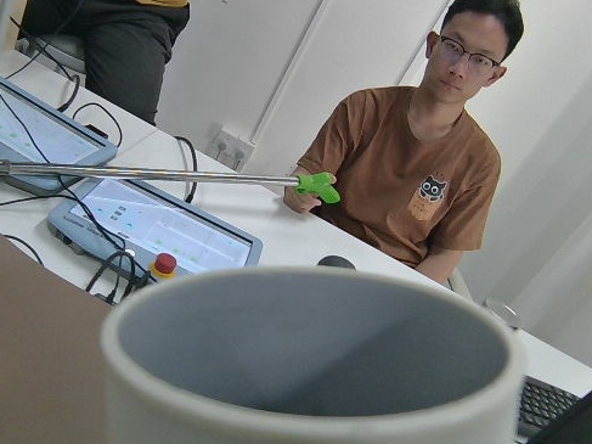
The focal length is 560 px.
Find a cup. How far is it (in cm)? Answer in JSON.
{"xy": [277, 383], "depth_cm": 15.3}
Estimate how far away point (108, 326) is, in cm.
11.6
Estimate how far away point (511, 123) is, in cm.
223.4
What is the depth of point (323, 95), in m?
2.346
